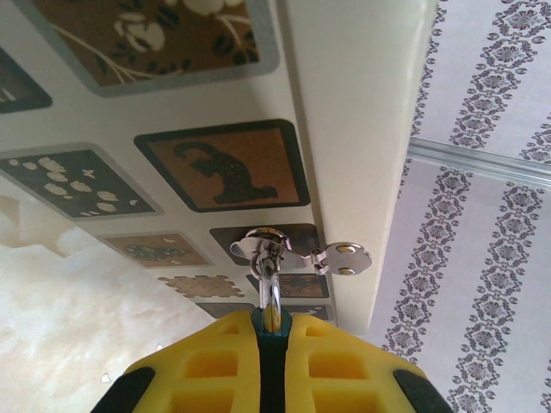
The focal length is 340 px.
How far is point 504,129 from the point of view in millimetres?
646

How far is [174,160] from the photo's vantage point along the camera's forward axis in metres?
0.067

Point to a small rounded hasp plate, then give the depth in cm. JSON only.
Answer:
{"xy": [346, 256], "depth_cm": 8.9}

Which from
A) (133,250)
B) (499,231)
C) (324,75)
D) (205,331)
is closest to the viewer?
(324,75)

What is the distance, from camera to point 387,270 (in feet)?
2.389

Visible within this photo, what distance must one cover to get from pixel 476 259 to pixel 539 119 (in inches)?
11.19

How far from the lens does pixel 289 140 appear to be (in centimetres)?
5.8

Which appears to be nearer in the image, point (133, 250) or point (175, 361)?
point (175, 361)

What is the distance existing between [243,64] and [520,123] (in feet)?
2.456

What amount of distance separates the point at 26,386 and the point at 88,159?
0.552 feet

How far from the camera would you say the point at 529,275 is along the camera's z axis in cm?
65.2

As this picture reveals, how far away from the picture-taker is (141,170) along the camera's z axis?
7.1cm

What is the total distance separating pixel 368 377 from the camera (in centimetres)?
6.2

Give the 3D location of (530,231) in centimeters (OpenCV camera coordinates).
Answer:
(52.8, 4.4, 67.8)

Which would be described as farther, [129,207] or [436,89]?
[436,89]

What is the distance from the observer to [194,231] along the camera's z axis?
9.2cm

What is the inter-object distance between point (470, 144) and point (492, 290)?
30.7 centimetres

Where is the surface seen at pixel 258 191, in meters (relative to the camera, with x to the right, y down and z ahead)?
(-0.002, -0.004, 0.072)
